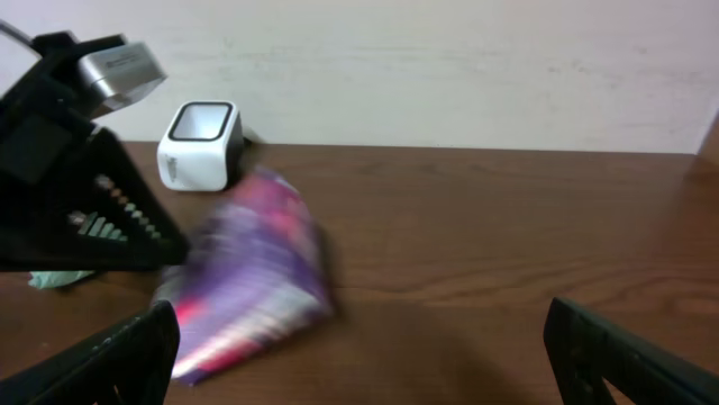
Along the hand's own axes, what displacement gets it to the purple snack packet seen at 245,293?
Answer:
7.2 cm to the left, 8.0 cm down, 11.6 cm forward
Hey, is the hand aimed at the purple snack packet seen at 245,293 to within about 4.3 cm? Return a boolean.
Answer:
False
